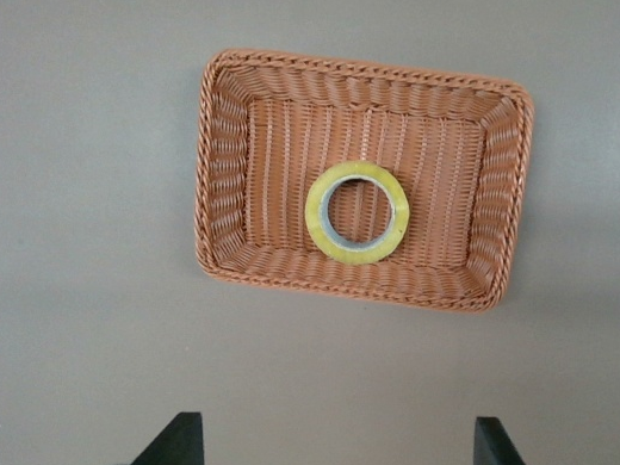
Would the gripper have to move left or right to meet the orange wicker basket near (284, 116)? Answer in JSON.
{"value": "left"}
Looking at this frame, how far are the fingertips from the tape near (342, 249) in meters? Answer in JSON.
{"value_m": 0.358}
Estimate the distance from the camera to the orange wicker basket. Answer in meters. Answer in JSON.
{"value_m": 0.535}
How far above or below the gripper's pointing line does the orange wicker basket sit in the in-hand camera in meters? Answer in JSON. Use signs: + is up.
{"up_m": 0.204}
